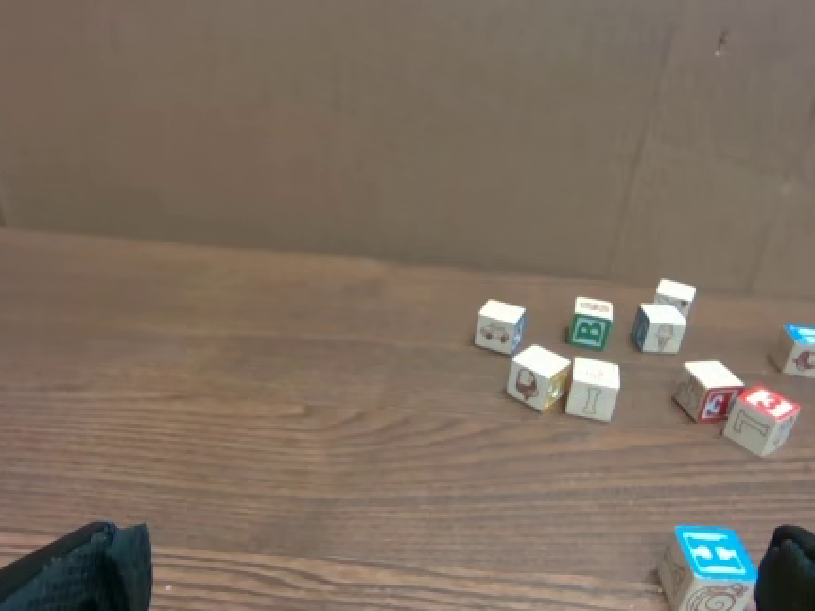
Figure out if the end effector must move up or down in its own image frame to point at the blue-topped cube at 708,570. down
